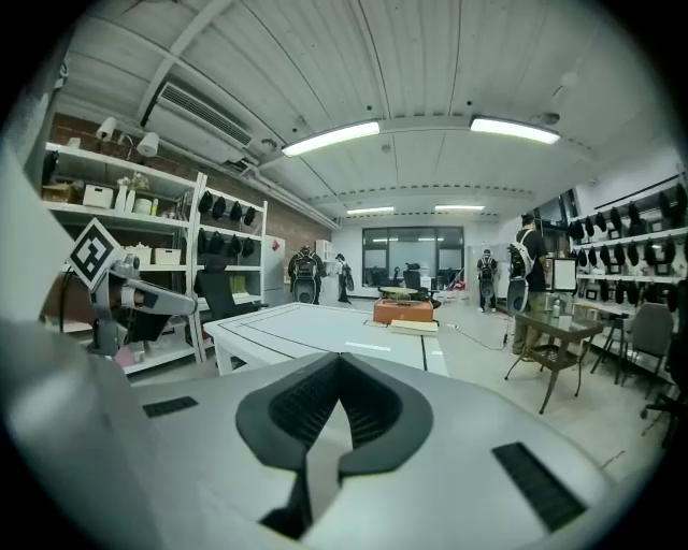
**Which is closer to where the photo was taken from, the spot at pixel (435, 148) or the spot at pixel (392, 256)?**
the spot at pixel (435, 148)

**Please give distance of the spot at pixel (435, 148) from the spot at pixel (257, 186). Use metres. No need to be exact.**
approx. 3.0 meters

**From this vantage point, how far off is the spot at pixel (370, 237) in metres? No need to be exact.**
approx. 5.2 meters

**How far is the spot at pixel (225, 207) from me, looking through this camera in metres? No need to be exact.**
approx. 1.5 meters

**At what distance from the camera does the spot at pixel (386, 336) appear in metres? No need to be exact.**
approx. 0.5 meters

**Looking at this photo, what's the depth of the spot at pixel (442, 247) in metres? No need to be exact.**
approx. 4.6 meters

